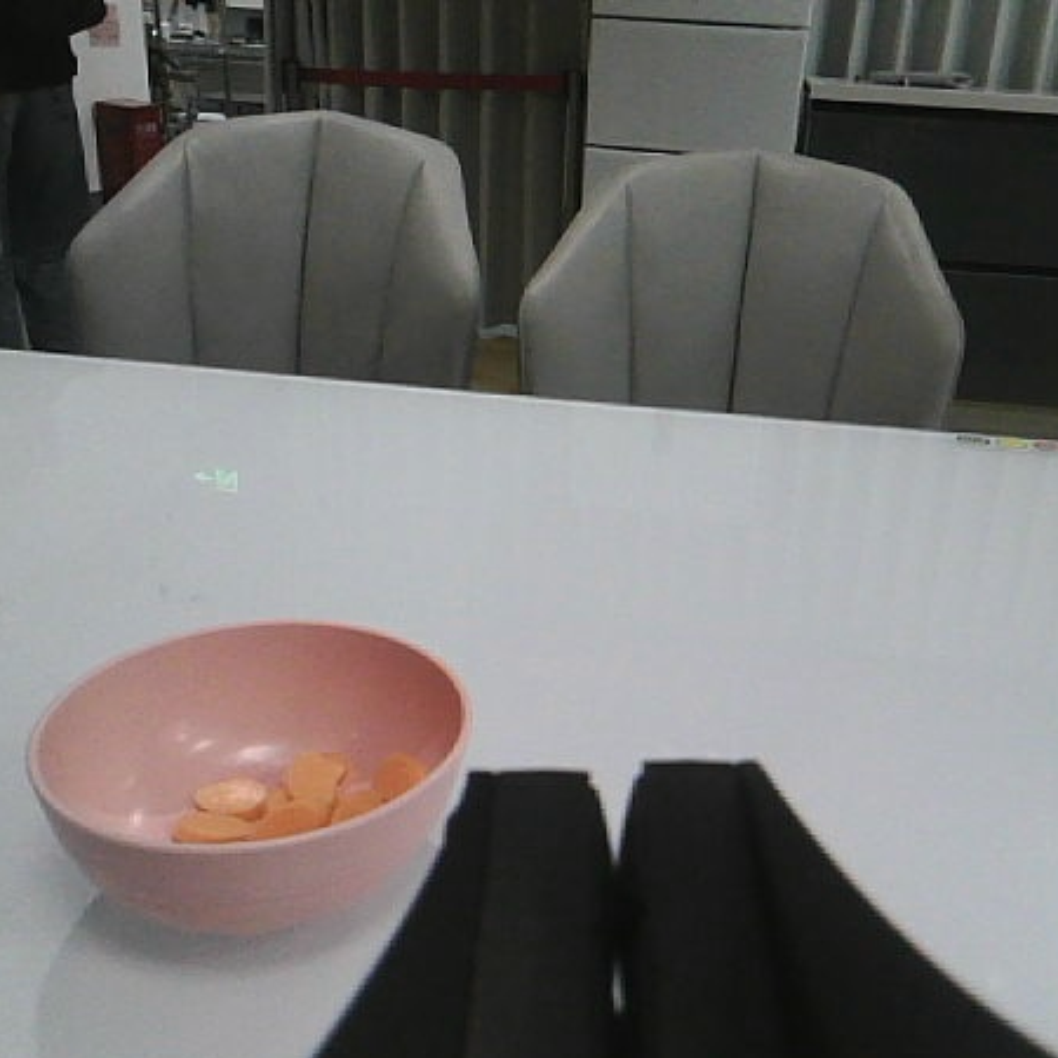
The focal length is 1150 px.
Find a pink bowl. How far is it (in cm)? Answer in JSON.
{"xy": [205, 706], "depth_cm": 41.4}
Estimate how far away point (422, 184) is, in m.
1.34
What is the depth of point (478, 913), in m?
0.09
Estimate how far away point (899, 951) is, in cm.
8.4
